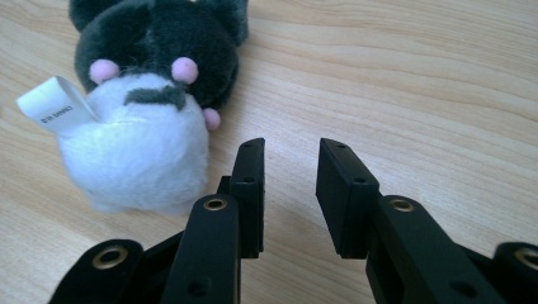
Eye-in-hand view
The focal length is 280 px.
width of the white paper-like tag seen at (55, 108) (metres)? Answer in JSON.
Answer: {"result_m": 0.016}
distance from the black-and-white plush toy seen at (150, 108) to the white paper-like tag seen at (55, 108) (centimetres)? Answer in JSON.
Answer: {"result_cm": 2.6}
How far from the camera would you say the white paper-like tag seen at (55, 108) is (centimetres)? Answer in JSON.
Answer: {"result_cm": 8.1}
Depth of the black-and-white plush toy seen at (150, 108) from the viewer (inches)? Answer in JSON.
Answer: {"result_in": 3.7}
